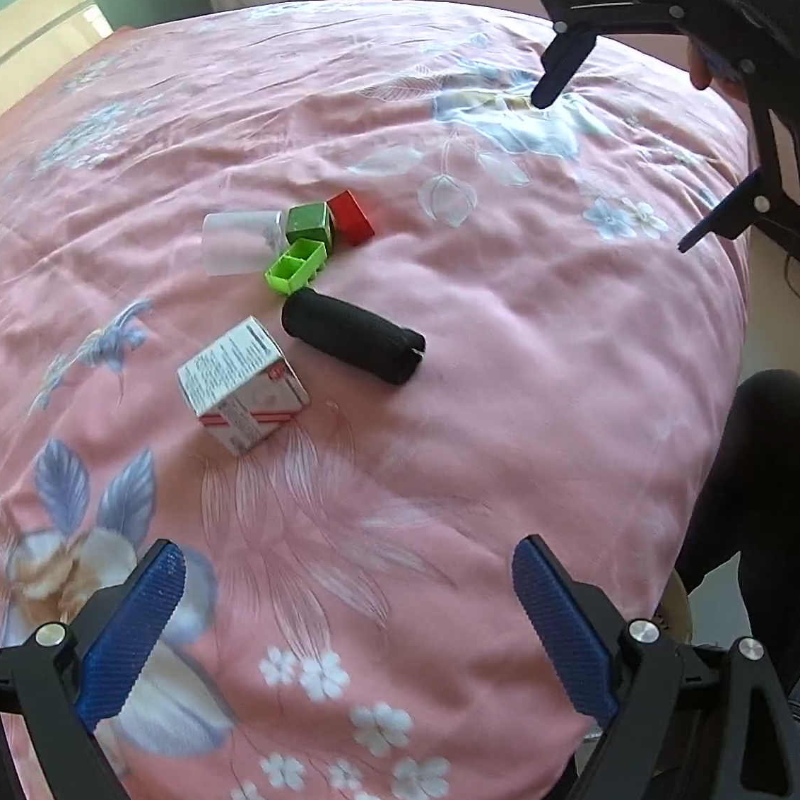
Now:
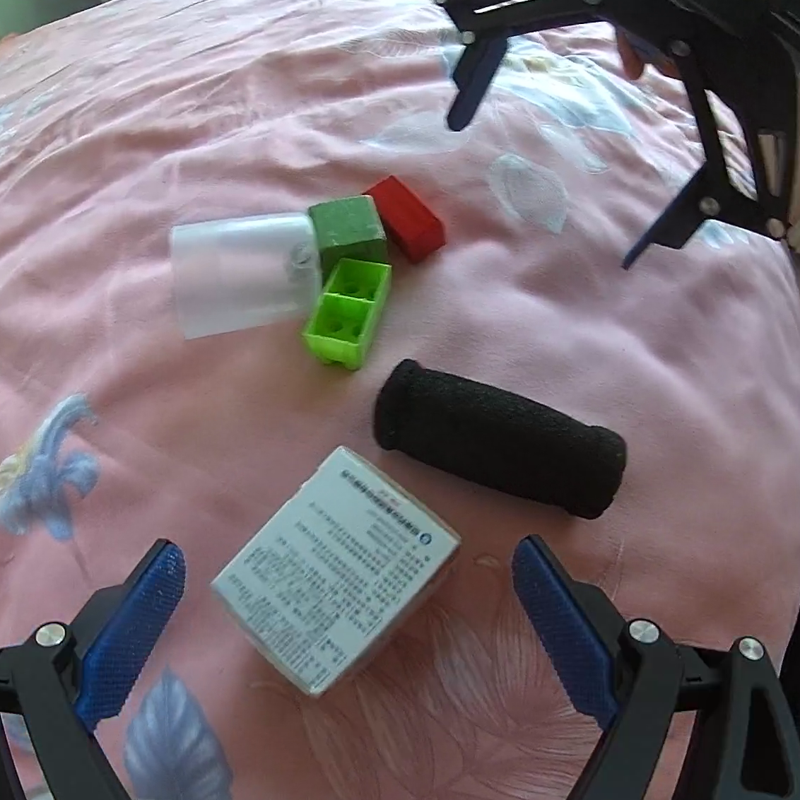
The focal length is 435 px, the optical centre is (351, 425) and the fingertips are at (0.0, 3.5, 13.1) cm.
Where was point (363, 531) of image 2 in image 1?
[245, 349]
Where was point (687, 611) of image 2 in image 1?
[480, 479]
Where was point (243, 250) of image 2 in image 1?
[241, 229]
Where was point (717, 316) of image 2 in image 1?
[586, 287]
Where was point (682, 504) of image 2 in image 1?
[490, 400]
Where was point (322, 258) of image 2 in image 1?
[288, 237]
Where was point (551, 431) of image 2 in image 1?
[367, 326]
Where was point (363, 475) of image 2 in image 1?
[255, 327]
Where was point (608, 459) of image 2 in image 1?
[405, 347]
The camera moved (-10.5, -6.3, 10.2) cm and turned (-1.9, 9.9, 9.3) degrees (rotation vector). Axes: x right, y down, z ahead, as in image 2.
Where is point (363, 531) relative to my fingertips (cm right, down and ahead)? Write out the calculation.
Same point in image 1: (245, 349)
Lens distortion: small
Corrected for the turn = (245, 349) rotated by (1.9, -9.9, -9.3) degrees = (147, 355)
Parallax in x = 147 - 363 = -216 px
Pixels from centre = 147 - 351 = -204 px
Depth = (focal length * move right - pixels from centre * move ahead) / parallax = (435 * (-10.5) - (-204) * 10.2) / (-216) = (-4567.5 - (-2080.8)) / (-216) = -2486.7 / (-216) = 11.5 cm
Right of the camera = (x - centre x) * depth / focal length = (363 - 351) * 11.5 / 435 = 0.3 cm
Down from the camera = (y - centre y) * depth / focal length = (531 - 425) * 11.5 / 435 = 2.8 cm
From the fingertips = (right, down, depth) - fingertips = (0.3, 2.8, 11.5) - (0.0, 3.5, 13.1) = (0.3, -0.7, -1.6) cm
Would the fingertips close on that exact spot? maybe
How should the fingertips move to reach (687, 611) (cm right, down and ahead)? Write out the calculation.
Same point in image 1: (480, 479)
Lens distortion: too large to triangulate
Estimated depth ≈ 12.3 cm
Right of the camera ≈ 13.5 cm
Down from the camera ≈ 7.5 cm
From the fingertips = (right, down, depth) - fingertips = (13.5, 7.5, 12.3) - (0.0, 3.5, 13.1) = (13.5, 4.0, -0.8) cm
Would the fingertips close on that exact spot? no
